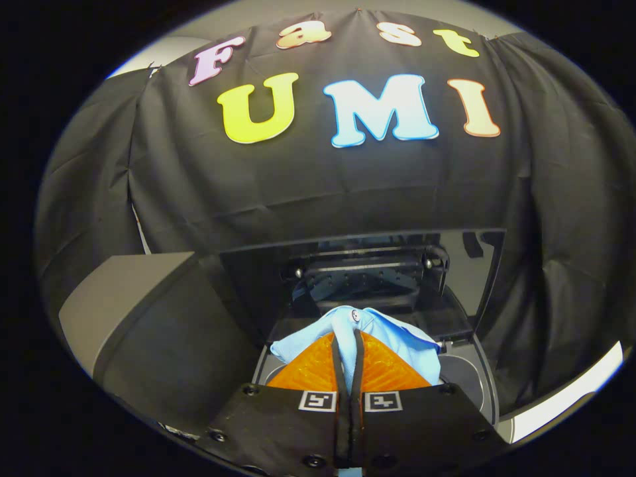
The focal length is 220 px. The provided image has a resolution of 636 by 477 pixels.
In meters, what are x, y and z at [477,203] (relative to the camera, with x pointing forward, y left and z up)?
(0.619, -0.568, 0.158)

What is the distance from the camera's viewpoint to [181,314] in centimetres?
23.2

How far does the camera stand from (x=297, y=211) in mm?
778

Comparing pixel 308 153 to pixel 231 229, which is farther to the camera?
pixel 231 229

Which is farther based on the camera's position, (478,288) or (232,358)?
(232,358)

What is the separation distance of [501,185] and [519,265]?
44.5 cm

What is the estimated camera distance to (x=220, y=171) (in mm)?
738

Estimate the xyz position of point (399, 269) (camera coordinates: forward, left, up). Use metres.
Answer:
(0.213, -0.085, -0.037)

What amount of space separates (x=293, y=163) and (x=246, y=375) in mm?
709

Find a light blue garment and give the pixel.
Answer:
(401, 340)

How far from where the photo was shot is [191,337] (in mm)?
235

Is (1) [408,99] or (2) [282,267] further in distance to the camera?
(1) [408,99]

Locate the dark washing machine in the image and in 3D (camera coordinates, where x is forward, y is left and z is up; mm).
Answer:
(476,391), at (159, -204, -244)

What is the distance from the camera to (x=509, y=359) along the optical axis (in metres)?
0.514

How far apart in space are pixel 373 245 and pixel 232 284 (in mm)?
196

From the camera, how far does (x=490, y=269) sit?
0.195m

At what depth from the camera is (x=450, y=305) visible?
0.228 metres

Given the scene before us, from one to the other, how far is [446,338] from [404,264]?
0.182m

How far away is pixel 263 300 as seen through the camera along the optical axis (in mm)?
279

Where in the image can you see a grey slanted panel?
(122, 297)
